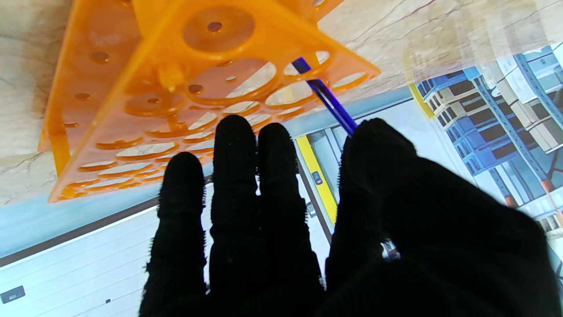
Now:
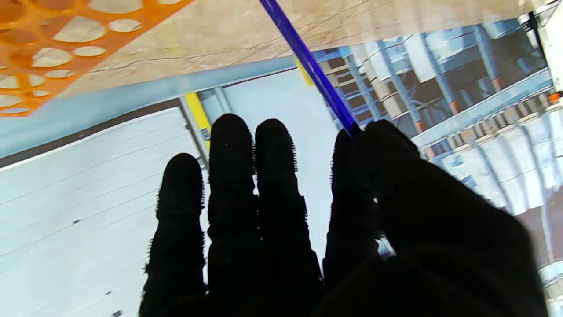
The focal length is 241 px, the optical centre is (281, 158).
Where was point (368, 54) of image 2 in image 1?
[503, 73]
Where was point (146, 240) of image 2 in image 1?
hidden
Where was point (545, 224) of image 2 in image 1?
out of view
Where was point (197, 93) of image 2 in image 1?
[307, 136]
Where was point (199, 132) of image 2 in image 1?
[311, 177]
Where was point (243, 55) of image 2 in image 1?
[356, 94]
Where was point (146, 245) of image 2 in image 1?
hidden
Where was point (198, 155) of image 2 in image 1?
[308, 200]
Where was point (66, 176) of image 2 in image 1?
hidden
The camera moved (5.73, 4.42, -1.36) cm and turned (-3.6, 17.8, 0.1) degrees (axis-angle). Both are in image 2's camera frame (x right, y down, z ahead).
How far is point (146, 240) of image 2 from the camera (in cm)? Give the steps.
Match in image 1: hidden, so can't triangulate
Estimated depth: about 33.3 cm
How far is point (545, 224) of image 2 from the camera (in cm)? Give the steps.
Match in image 1: out of view, so can't triangulate
Estimated depth: about 67.9 cm
